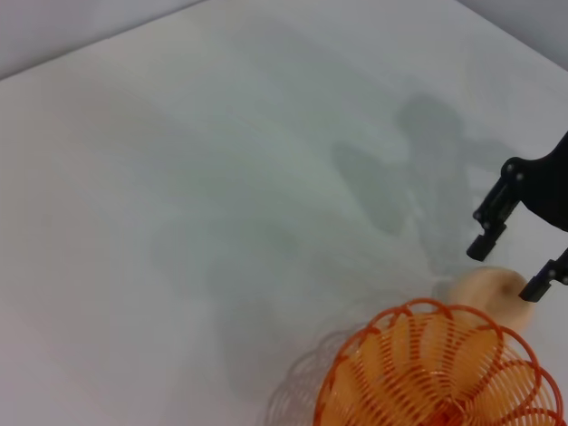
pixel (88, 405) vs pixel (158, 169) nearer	pixel (88, 405)
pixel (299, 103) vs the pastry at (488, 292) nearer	the pastry at (488, 292)
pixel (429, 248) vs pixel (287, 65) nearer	pixel (429, 248)
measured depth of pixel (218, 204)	16.3 inches
